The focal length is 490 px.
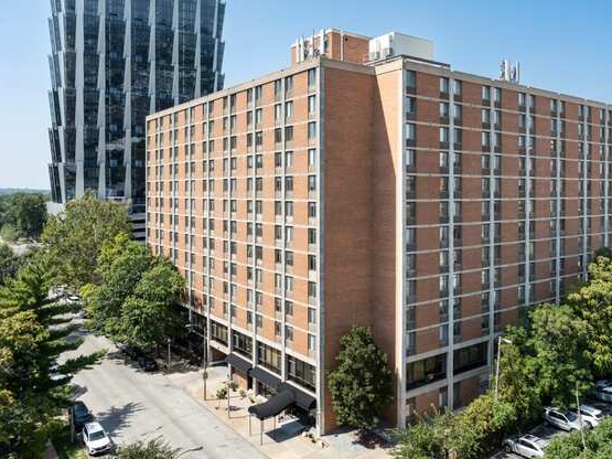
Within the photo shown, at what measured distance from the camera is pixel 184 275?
2396 inches

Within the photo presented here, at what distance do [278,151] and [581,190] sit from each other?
36.0 m

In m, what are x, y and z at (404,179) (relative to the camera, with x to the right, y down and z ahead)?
(7.77, -3.98, 38.52)

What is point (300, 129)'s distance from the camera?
132ft

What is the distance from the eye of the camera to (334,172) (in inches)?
1535

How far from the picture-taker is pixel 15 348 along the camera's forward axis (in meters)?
31.4

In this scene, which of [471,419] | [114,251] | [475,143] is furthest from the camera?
[114,251]

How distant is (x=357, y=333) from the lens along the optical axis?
3843cm

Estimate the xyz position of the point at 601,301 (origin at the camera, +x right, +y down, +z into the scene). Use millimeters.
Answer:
(27493, 6716, 45065)

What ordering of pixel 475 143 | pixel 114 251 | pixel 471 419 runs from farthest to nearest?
pixel 114 251, pixel 475 143, pixel 471 419

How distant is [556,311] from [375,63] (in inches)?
1039

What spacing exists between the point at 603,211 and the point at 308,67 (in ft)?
137

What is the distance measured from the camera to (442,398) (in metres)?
42.1

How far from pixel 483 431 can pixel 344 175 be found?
21751 millimetres

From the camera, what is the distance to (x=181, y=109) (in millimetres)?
60253

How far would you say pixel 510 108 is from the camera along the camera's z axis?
46.3 m

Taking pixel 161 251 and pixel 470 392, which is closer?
pixel 470 392

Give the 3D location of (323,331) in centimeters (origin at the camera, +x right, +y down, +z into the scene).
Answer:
(140, 806, 3852)

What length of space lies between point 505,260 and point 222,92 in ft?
108

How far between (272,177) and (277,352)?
1586 cm

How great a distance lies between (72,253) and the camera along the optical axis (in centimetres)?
7217

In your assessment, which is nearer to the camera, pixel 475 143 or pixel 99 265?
pixel 475 143

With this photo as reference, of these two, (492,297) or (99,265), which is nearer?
(492,297)
